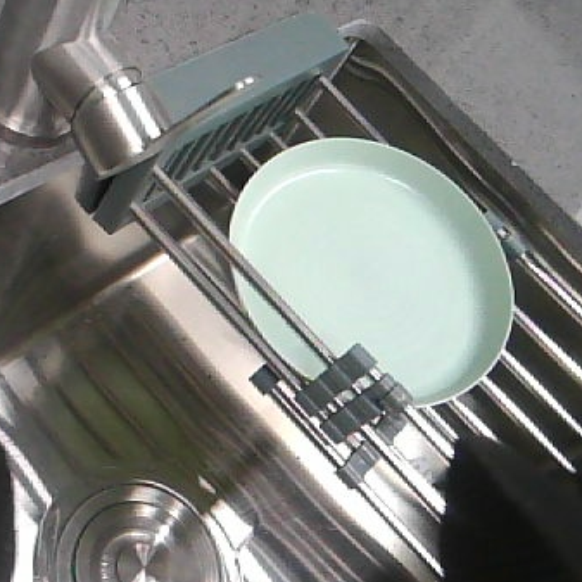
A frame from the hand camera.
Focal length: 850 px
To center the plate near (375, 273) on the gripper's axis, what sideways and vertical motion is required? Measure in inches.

3.8 to the right, 4.9 down

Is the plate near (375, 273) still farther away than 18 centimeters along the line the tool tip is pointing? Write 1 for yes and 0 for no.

1

